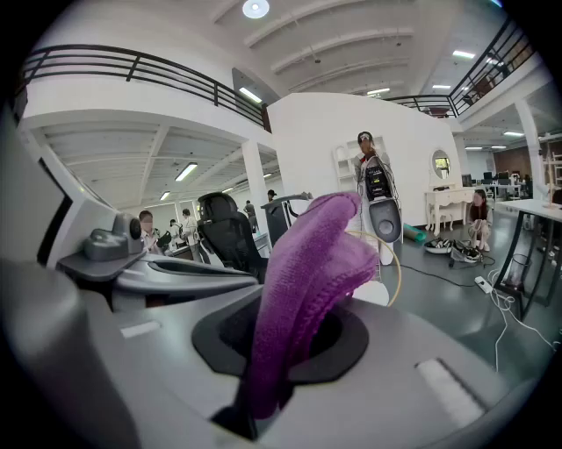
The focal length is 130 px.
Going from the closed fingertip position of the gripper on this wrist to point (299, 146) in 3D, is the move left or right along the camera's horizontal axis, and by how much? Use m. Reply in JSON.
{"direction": "right", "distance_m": 0.369}

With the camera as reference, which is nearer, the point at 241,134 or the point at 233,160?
the point at 241,134

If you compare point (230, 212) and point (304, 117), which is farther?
point (304, 117)

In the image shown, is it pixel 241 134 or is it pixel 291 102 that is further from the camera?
pixel 291 102

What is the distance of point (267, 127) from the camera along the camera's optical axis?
117.70 inches

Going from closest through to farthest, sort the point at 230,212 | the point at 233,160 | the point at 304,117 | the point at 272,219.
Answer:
the point at 230,212 < the point at 272,219 < the point at 304,117 < the point at 233,160

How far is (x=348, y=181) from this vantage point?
230.3 centimetres

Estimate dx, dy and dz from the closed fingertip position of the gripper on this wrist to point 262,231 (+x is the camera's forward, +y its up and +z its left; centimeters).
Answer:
(237.1, -16.1, 38.0)

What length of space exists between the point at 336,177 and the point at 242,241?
7.674 feet

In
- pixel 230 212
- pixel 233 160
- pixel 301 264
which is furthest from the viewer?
pixel 233 160

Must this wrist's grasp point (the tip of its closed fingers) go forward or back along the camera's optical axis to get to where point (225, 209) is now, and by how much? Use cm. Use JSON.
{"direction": "forward", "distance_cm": 66.7}

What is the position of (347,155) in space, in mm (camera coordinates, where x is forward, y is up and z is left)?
(2187, 1214, -1189)

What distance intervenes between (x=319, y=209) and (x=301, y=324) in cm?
7.1

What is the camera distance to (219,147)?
269.1 centimetres

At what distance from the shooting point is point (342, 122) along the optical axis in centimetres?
212.8

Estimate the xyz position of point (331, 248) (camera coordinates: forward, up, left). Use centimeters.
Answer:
(7.5, -1.7, -2.8)

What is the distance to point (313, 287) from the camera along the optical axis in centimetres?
6.6

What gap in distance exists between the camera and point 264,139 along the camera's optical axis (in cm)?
270.1

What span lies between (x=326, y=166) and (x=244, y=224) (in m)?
2.372

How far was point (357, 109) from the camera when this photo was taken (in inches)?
75.23

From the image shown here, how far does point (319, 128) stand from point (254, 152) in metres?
1.434

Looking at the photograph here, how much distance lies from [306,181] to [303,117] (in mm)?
1489

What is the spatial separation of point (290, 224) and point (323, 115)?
2.395 m

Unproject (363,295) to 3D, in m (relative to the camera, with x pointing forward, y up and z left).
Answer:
(0.566, -0.387, -0.408)

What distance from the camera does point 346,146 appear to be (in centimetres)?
212.6

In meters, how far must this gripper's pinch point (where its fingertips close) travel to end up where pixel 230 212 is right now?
0.687

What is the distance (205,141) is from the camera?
2254 mm
